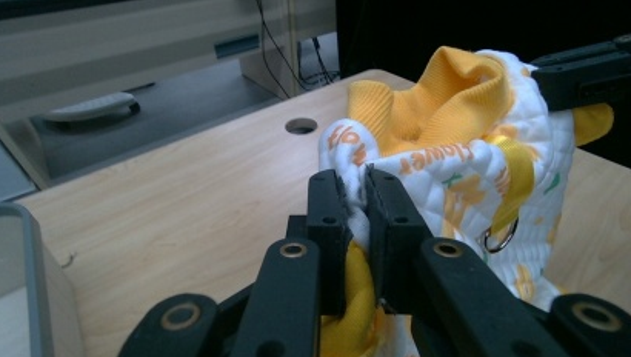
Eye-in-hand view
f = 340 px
<question>Taking the spot at pixel (228,20) as the reference, how far behind it is the spot at pixel (319,43) in depth, in cm?</question>
<answer>74.1 centimeters</answer>
<question>How far away does the spot at pixel (194,46) sit from the point where this was shot, in cm?</question>
<answer>133.1 centimeters</answer>
<question>Taking depth into account, what's the distance between the spot at pixel (194,46) and the spot at pixel (68,90), in cm?</question>
<answer>46.8 centimeters</answer>
<question>What's the straight distance from the spot at pixel (168,180) over to the spot at pixel (319,43), in cm?</question>
<answer>189.6 centimeters</answer>
<question>Which is the closer of the two, the spot at pixel (17,65) or the spot at pixel (345,180)?</question>
<answer>the spot at pixel (345,180)</answer>
